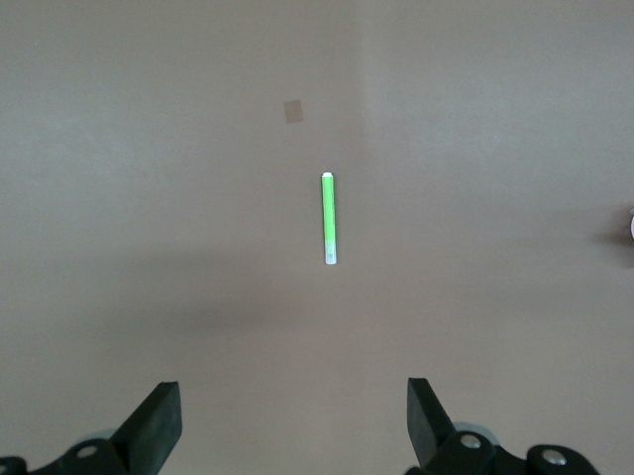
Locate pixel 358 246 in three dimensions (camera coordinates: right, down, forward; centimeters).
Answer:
(5.6, 0.8, 56.7)

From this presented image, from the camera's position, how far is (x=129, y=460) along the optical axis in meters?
0.112

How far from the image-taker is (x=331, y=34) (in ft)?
1.710

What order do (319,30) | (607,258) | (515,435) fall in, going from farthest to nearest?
(515,435) > (607,258) > (319,30)

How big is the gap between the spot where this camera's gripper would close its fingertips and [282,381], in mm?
470

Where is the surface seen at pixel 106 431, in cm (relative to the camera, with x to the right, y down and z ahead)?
(-35.1, 31.3, 62.6)

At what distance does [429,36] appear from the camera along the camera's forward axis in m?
0.518

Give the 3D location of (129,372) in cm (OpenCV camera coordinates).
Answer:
(-30.5, 20.9, 60.8)

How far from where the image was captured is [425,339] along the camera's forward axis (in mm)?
586

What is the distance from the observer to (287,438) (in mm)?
619

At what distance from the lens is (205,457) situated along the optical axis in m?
0.629

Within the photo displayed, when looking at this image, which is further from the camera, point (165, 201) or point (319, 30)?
point (165, 201)

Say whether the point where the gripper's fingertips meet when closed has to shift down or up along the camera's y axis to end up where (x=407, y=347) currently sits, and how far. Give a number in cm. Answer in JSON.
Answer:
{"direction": "down", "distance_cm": 10.1}

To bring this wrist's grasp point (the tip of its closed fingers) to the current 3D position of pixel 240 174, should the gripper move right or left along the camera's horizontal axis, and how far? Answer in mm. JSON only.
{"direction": "left", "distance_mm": 105}

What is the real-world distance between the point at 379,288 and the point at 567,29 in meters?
0.435

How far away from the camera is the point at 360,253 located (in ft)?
1.865

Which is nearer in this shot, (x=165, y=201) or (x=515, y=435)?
(x=165, y=201)

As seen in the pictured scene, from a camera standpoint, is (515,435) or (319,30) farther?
(515,435)

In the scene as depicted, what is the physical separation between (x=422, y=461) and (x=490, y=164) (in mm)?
529

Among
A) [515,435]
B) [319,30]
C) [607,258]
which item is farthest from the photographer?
[515,435]

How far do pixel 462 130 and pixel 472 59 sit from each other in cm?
9.4

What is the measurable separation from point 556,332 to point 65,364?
769mm

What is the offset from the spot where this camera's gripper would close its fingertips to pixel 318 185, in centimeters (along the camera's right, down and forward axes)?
(0.8, -14.3, 39.0)

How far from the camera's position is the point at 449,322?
581 millimetres

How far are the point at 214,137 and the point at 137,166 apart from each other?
0.404 feet

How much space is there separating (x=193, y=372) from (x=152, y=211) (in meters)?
0.260

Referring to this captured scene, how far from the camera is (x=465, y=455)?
0.321 feet
